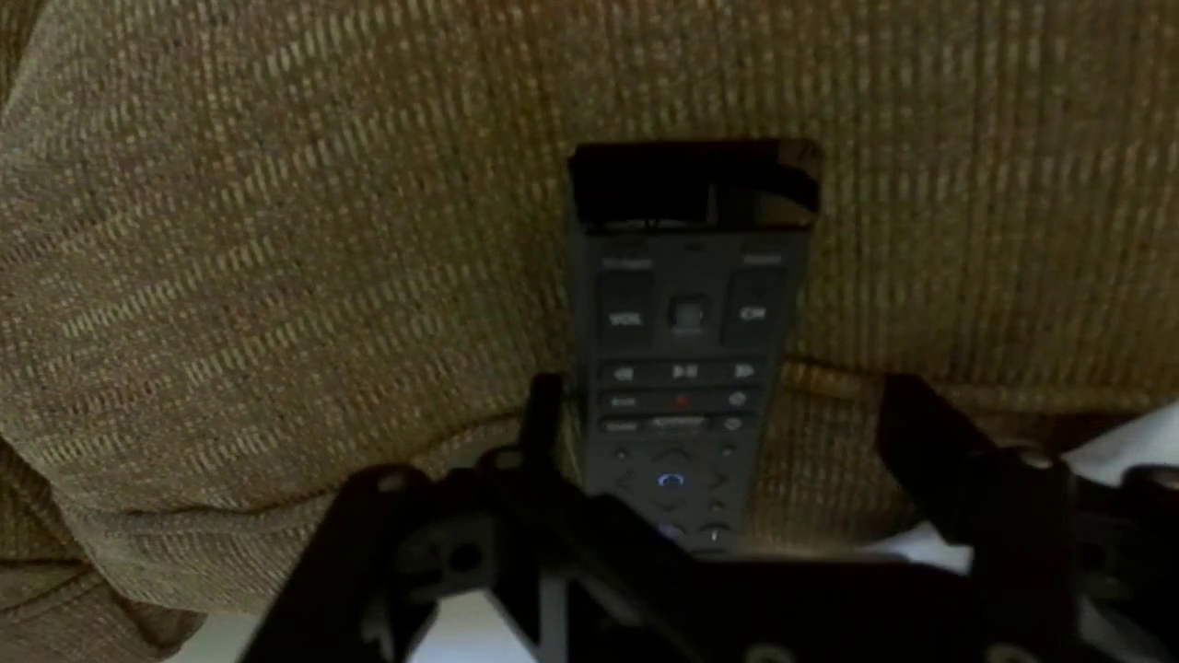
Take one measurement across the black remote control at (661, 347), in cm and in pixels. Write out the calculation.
Real size ≈ 4.3 cm
Opposite edges: (579, 349), (784, 345)
Apparent size = √((784 − 579)² + (349 − 345)²) = 205 px
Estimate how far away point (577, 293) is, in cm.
13.6
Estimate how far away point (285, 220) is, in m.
0.157
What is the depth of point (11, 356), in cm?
18.9
